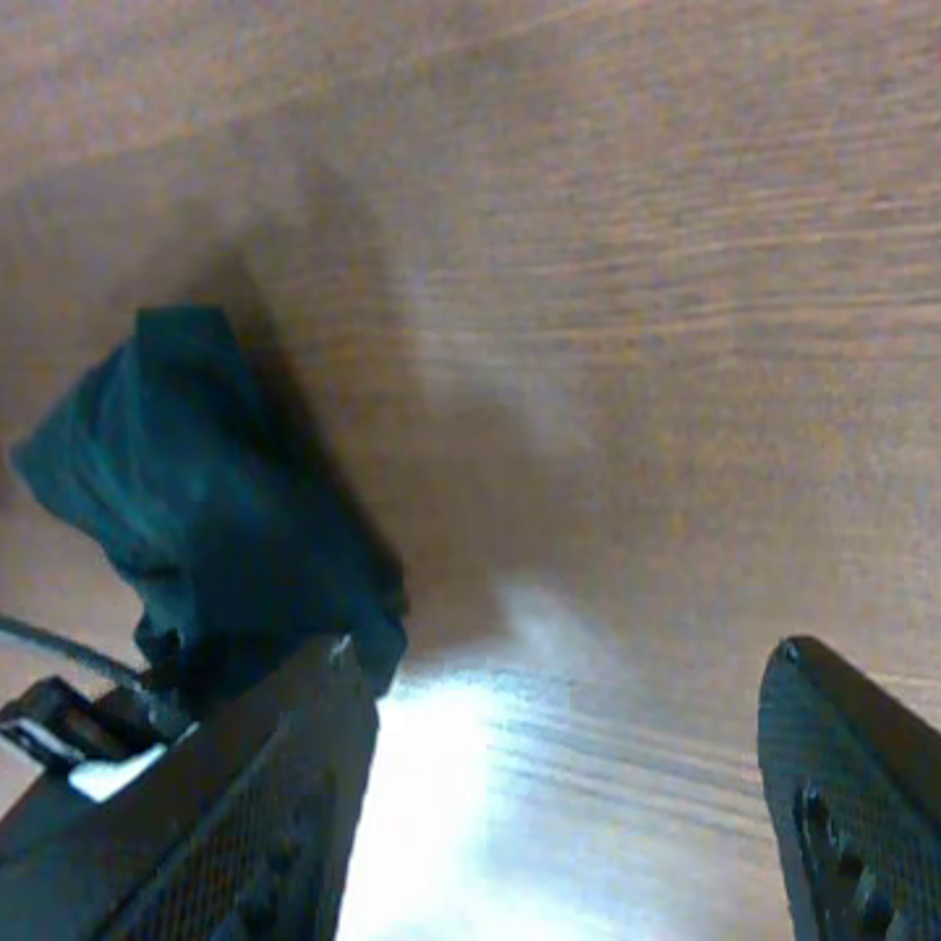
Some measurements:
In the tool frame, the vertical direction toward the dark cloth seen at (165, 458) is down.
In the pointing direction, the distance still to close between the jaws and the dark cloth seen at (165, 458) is 8.2 in.
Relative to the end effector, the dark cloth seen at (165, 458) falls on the left.
